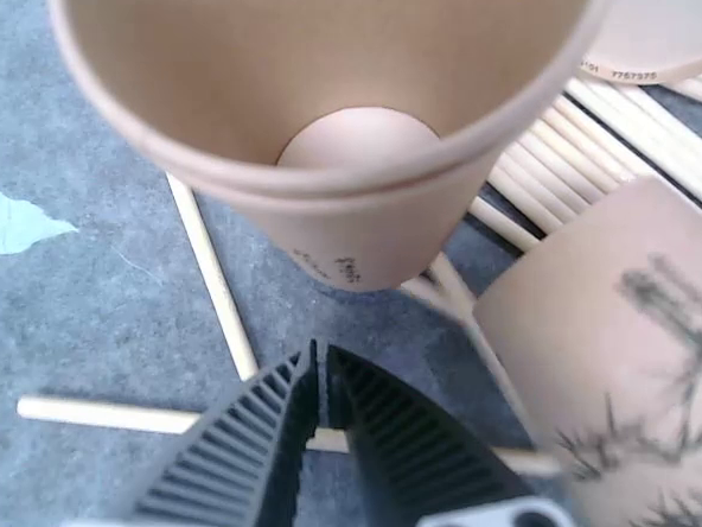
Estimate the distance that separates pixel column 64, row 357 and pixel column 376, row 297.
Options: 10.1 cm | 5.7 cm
10.1 cm

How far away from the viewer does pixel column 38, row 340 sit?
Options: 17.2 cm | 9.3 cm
17.2 cm

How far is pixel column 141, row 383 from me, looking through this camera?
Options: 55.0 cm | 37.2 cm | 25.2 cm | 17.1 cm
17.1 cm

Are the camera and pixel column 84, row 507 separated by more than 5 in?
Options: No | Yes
Yes

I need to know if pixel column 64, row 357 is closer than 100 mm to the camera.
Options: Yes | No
No

